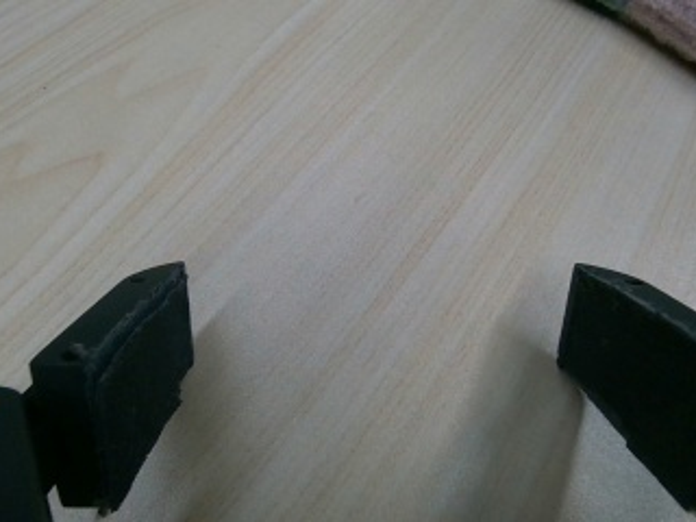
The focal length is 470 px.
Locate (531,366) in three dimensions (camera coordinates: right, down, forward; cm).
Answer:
(4.0, 2.3, 10.5)

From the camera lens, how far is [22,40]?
0.486 ft

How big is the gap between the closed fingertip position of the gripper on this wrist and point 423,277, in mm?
12

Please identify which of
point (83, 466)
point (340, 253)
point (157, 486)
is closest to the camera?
point (83, 466)

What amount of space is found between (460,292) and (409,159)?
0.133 feet

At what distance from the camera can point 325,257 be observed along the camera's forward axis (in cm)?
11.6

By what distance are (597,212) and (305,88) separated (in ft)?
0.291

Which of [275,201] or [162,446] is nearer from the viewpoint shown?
[162,446]

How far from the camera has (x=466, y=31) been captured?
156mm

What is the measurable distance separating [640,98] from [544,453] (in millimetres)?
110

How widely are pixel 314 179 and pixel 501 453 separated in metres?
0.079

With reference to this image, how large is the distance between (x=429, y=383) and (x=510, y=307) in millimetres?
27

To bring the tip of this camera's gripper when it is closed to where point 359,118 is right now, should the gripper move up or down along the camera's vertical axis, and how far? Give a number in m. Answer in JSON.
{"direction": "up", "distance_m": 0.049}

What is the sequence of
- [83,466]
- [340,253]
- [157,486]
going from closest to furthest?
[83,466] < [157,486] < [340,253]

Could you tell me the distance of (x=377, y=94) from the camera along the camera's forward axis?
0.463 feet

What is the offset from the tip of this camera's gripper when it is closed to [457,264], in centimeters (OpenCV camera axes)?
(2.0, -0.7, 0.2)

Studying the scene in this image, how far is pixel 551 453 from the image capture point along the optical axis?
9.7 cm

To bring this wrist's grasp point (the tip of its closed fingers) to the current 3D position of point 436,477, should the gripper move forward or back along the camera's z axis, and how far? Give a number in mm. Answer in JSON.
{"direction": "back", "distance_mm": 20}

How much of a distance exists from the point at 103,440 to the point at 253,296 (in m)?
0.054

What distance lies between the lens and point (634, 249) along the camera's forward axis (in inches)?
4.70

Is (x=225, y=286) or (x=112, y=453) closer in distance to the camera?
(x=112, y=453)

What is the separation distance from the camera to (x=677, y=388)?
69 millimetres

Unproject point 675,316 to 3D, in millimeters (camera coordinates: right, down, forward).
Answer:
(48, 8, 71)

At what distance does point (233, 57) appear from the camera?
0.483ft

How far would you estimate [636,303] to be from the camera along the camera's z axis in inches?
2.95

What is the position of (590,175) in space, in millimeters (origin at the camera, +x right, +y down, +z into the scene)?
(66, -23, 130)
